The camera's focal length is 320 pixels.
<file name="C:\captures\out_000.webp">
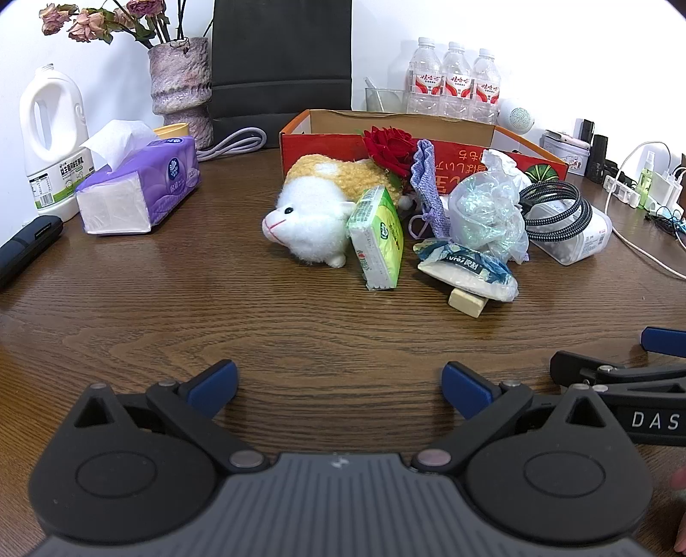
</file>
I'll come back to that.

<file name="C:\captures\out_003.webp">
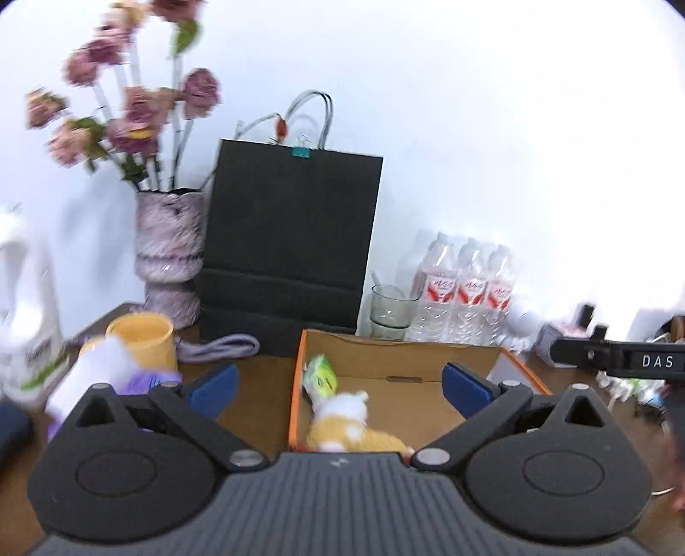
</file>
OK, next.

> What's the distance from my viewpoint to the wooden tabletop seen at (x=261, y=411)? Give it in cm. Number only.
36.5
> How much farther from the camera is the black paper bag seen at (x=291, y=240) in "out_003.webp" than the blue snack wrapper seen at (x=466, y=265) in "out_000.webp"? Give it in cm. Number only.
26.8
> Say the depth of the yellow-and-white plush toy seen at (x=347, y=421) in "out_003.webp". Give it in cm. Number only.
29.1
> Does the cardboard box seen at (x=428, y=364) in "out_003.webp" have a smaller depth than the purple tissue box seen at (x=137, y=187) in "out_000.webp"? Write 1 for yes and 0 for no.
0
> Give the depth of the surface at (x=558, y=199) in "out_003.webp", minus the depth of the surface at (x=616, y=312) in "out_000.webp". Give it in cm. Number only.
36.5
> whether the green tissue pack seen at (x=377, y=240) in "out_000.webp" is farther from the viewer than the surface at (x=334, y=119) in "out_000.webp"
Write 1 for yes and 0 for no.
0
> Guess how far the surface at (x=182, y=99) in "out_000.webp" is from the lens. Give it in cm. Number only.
46.6
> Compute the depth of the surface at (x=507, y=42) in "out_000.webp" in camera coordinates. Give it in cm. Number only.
46.2
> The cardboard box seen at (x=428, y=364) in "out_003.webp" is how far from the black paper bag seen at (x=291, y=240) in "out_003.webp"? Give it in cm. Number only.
27.9
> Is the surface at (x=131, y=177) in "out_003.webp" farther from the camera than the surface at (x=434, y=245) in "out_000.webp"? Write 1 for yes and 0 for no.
1
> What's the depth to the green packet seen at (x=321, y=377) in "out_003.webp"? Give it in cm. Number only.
38.6
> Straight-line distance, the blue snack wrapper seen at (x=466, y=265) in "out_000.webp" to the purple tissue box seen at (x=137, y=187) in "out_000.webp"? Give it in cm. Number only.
28.5
